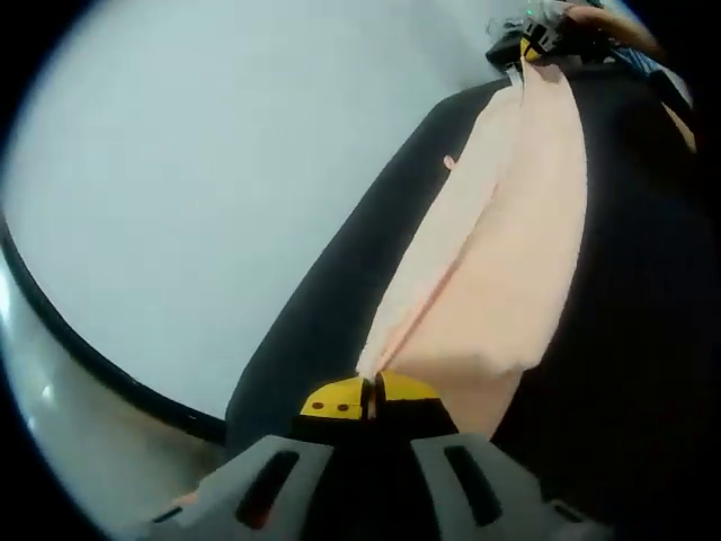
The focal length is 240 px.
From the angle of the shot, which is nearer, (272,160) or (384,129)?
(272,160)

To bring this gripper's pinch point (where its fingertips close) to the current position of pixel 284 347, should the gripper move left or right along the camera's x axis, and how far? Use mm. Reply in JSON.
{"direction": "left", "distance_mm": 152}

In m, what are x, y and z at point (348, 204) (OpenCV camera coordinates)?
(-0.041, -0.164, 0.574)

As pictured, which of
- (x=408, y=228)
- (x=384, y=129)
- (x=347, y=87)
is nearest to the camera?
(x=408, y=228)

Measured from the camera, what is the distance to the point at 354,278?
0.381m

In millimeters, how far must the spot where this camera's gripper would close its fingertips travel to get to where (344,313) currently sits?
226

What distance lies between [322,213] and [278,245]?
126 millimetres

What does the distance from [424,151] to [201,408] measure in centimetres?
85.7

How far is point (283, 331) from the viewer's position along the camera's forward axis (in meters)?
0.464

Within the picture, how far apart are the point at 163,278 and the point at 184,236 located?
10.5cm

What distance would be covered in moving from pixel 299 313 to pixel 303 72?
0.578m

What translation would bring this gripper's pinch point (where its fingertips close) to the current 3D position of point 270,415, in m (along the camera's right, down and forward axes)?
(-0.158, 0.194, 0.206)

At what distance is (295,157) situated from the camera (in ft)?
1.579

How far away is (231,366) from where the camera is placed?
489 mm

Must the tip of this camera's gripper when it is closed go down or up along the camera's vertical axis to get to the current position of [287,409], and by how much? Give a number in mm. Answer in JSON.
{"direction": "down", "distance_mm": 163}

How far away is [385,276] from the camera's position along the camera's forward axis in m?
0.326

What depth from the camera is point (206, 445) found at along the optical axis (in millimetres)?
408

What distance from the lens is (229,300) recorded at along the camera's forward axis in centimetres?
46.8

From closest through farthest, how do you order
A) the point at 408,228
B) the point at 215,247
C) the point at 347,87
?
the point at 408,228 < the point at 215,247 < the point at 347,87

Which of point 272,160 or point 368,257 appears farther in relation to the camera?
point 272,160

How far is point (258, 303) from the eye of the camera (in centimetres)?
50.6

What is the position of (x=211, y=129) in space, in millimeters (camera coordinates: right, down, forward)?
(-329, -304, 364)

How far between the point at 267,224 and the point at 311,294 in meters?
0.183

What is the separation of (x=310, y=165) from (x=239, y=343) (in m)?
0.449

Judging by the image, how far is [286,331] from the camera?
45.5 centimetres

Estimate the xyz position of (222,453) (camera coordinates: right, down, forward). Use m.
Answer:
(-0.389, 0.496, 0.418)

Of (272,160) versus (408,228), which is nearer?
(408,228)
